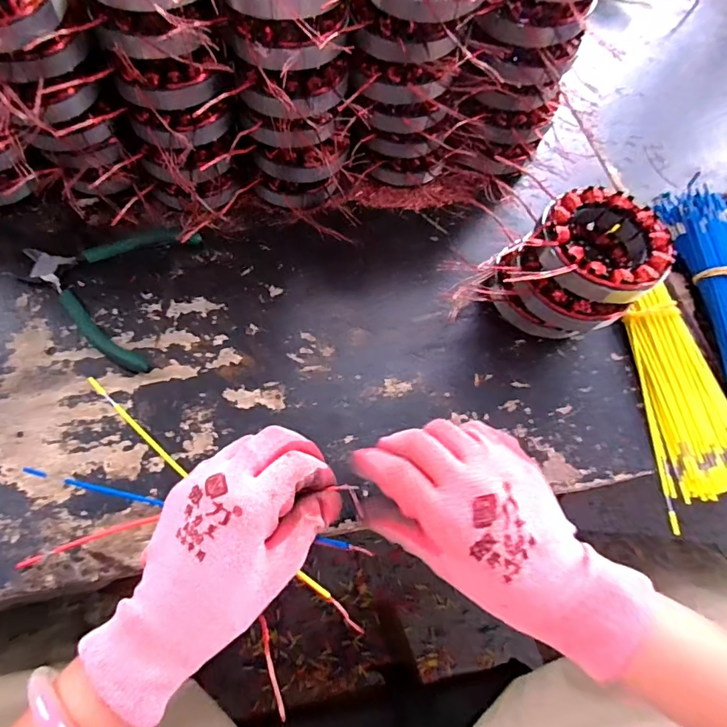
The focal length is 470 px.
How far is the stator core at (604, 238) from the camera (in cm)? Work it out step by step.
Edge pixels: (534, 233), (670, 233)
Actual span: about 10.0 cm
Apparent span = 670 - 534 = 136 px
Distance from the camera = focal length * actual span / apparent span = 470 * 10.0 / 136 = 34.6 cm
